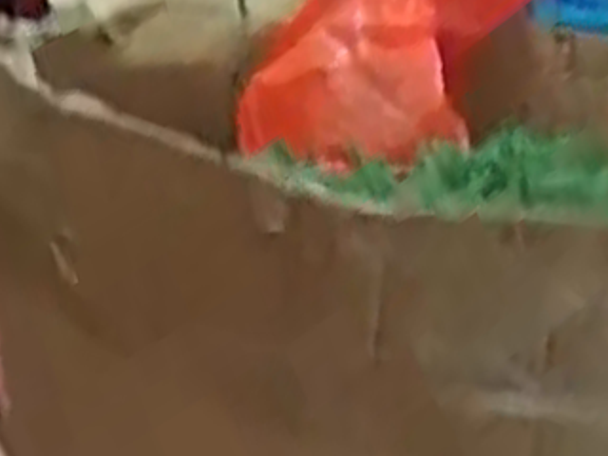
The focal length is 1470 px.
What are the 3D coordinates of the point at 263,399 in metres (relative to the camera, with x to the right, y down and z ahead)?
(-0.024, 0.103, 0.875)

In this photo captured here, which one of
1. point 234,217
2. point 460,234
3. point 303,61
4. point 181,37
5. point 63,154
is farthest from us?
point 181,37

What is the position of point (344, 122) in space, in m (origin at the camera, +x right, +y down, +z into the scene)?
(0.034, -0.087, 1.214)

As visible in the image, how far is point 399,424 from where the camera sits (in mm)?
846

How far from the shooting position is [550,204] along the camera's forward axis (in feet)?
3.168

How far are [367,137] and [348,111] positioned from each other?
2.7 centimetres

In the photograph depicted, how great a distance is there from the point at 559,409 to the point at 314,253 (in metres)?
0.160

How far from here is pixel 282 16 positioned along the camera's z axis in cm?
144.0

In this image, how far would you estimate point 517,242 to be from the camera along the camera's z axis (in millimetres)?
786

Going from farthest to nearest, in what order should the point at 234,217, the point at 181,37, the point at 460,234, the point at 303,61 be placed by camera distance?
the point at 181,37
the point at 303,61
the point at 234,217
the point at 460,234

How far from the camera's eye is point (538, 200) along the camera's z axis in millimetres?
985

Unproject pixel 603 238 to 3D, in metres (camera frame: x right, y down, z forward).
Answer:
(0.159, 0.006, 0.779)

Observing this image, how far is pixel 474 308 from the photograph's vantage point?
2.598ft

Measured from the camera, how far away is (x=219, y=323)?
86.5 centimetres

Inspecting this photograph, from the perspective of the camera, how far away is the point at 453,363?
0.813 meters

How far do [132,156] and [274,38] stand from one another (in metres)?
0.532

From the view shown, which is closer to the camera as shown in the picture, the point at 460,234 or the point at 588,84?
the point at 460,234

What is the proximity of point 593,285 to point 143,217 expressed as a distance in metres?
0.287

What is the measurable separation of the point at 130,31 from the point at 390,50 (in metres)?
0.266

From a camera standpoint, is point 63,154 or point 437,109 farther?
point 437,109

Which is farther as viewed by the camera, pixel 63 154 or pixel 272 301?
pixel 63 154

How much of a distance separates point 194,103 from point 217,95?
0.080 ft

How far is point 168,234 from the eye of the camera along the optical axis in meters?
0.892
